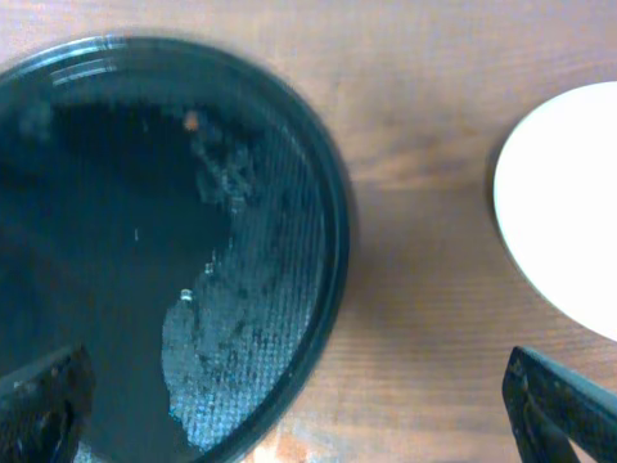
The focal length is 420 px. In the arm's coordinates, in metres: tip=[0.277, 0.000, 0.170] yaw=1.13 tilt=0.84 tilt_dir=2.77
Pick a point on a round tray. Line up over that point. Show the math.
Round tray: at (334, 257)
Where the gripper would land: (315, 401)
Offset right in the picture ~ 0.015 m
Offset up in the picture ~ 0.091 m
Picture right, in the arm's axes = (cos(yaw), sin(yaw)) = (cos(1.13), sin(1.13)) = (0.427, 0.904)
Picture up, in the arm's axes = (-sin(yaw), cos(yaw)) = (-0.904, 0.427)
Move = offset right * picture right + offset up * picture up = 0.015 * (0.427, 0.904) + 0.091 * (-0.904, 0.427) = (-0.076, 0.052) m
New position = tip + move = (0.277, 0.000) + (-0.076, 0.052) = (0.201, 0.052) m
Length of the move = sqrt((-0.076)**2 + 0.052**2) = 0.092 m
Lined up before the move (within 0.02 m)? 0.092 >= 0.02, so no
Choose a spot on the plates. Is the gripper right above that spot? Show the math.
Plates: at (606, 205)
Where the gripper would land: (315, 401)
Offset right in the picture ~ 0.206 m
Offset up in the picture ~ 0.129 m
Picture right, in the arm's axes = (cos(yaw), sin(yaw)) = (cos(1.13), sin(1.13)) = (0.427, 0.904)
Picture up, in the arm's axes = (-sin(yaw), cos(yaw)) = (-0.904, 0.427)
Move = offset right * picture right + offset up * picture up = 0.206 * (0.427, 0.904) + 0.129 * (-0.904, 0.427) = (-0.029, 0.241) m
New position = tip + move = (0.277, 0.000) + (-0.029, 0.241) = (0.248, 0.241) m
Length of the move = sqrt((-0.029)**2 + 0.241**2) = 0.243 m
Lined up (within 0.02 m)? 0.243 >= 0.02, so no
